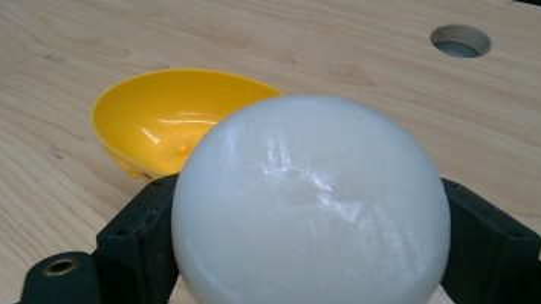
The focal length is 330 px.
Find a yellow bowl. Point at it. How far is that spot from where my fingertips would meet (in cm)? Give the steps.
Where the fingertips would meet: pixel (299, 208), depth ~ 11.2 cm
Yellow bowl: pixel (158, 110), depth ~ 20.7 cm
Ahead = object depth - fingertip depth = 20.7 - 11.2 = 9.5 cm
Right of the fingertips ~ -8.0 cm
Down from the fingertips ~ -5.4 cm
Total distance = sqrt(ahead**2 + right**2 + down**2) = sqrt(9.5**2 + (-8.0)**2 + (-5.4)**2) = 13.5 cm
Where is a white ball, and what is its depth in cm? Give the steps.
Location: (310, 210)
Edge pixels: (173, 230), (448, 230)
Span in the image = 448 - 173 = 275 px
Real span ~ 6.3 cm
Depth = focal length * real span / span in the image = 330 * 6.3 / 275 = 7.6 cm
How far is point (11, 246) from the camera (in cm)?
20.2
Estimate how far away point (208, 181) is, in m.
0.076
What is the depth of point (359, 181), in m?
0.073
